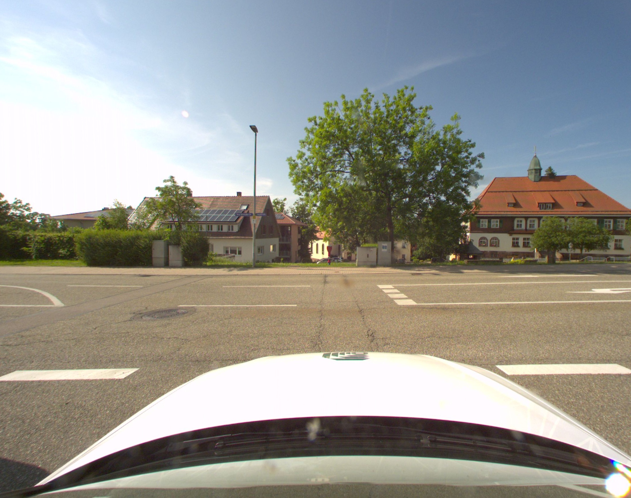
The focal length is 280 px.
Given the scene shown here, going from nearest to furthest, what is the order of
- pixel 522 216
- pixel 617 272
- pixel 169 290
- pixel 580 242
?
pixel 169 290 → pixel 617 272 → pixel 580 242 → pixel 522 216

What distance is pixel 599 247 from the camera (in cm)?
4055

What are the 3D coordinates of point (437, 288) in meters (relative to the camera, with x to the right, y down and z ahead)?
(4.07, 1.29, 9.00)

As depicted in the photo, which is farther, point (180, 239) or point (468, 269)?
point (180, 239)

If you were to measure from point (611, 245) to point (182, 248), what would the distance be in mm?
68358

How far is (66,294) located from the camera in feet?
30.9

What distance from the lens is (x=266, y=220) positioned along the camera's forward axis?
44.3 meters

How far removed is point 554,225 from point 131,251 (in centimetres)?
5479

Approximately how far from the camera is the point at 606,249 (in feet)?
132

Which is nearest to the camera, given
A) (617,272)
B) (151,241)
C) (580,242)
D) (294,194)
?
(617,272)

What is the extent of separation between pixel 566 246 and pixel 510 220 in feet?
37.3

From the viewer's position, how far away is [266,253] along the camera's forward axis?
146 ft

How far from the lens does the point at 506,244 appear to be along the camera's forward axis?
52.2m

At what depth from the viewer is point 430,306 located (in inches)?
256

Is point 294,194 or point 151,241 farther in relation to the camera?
point 294,194

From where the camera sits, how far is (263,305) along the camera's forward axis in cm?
709

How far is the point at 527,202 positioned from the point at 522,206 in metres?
1.55

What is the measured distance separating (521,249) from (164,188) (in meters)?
59.9

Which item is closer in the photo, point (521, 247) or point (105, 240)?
point (105, 240)

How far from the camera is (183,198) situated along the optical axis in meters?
17.3

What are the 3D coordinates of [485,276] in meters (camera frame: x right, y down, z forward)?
(7.33, 1.19, 11.46)

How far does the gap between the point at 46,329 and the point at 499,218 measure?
62.9 m

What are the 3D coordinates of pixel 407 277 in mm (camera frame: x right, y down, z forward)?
(4039, 1200, 11832)
